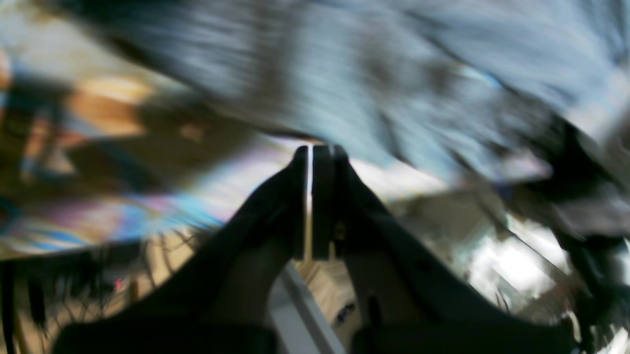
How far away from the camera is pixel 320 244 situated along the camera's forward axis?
0.096m

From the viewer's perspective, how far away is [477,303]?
5.4cm

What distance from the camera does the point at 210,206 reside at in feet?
0.428

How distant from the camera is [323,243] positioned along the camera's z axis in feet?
0.316
